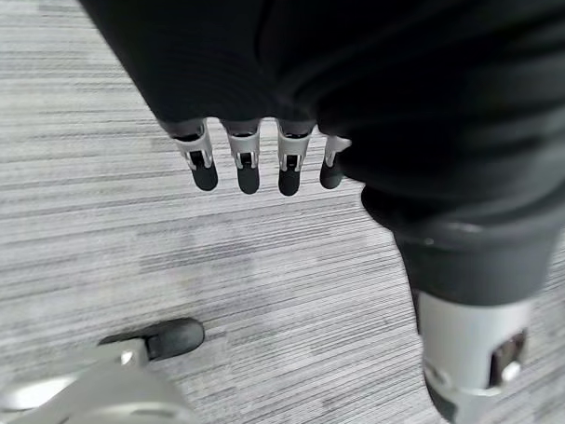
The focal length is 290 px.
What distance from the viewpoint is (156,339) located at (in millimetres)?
507

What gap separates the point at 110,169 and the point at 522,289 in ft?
2.152

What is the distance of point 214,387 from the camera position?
0.547m

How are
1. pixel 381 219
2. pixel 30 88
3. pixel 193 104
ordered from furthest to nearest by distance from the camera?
pixel 30 88, pixel 193 104, pixel 381 219

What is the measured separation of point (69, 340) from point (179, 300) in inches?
7.40

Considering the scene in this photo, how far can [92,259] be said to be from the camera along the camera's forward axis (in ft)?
1.750

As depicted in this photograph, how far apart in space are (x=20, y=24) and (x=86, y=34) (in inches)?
4.69

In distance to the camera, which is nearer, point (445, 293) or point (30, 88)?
point (445, 293)

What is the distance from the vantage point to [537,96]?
0.043 meters

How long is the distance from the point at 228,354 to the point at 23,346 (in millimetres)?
346

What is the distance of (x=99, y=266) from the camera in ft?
1.752

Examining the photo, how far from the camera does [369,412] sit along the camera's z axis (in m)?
0.632

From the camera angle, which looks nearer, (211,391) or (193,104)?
(193,104)

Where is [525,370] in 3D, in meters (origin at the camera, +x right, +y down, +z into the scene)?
(0.699, 0.456, 0.802)

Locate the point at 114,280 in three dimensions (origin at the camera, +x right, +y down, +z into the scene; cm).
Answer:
(-31.5, 13.0, 53.6)

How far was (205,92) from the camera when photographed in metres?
0.079

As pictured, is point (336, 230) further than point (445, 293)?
Yes

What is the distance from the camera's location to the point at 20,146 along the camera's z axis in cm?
54.1

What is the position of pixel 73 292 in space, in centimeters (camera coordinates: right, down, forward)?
(-37.5, 14.4, 51.3)

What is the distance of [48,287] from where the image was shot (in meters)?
0.504

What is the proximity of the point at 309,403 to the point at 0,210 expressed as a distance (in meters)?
0.696

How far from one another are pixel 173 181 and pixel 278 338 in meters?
0.400

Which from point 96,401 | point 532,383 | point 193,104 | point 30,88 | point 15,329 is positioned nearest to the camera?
point 193,104
